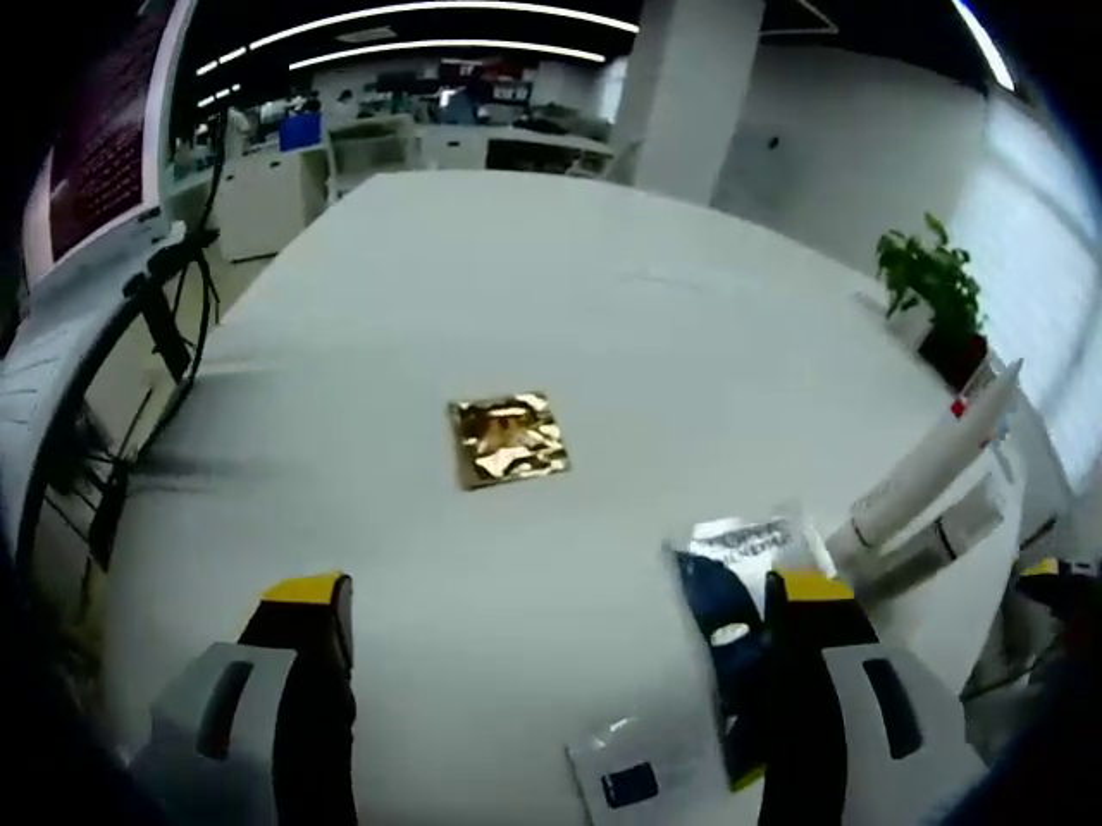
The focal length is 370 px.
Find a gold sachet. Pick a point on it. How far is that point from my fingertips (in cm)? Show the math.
Where the fingertips would meet: at (551, 551), depth ≈ 12.4 cm
Gold sachet: at (507, 437), depth ≈ 21.7 cm
Forward = object depth - fingertip depth = 21.7 - 12.4 = 9.3 cm
Right of the fingertips ≈ -2.8 cm
Down from the fingertips ≈ -3.4 cm
Distance = √(forward² + right² + down²) = √(9.3² + (-2.8)² + (-3.4)²) = 10.3 cm
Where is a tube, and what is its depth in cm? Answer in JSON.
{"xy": [851, 541], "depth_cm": 16.8}
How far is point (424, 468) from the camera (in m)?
0.193
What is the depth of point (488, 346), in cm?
27.5
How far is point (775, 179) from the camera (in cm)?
225.1
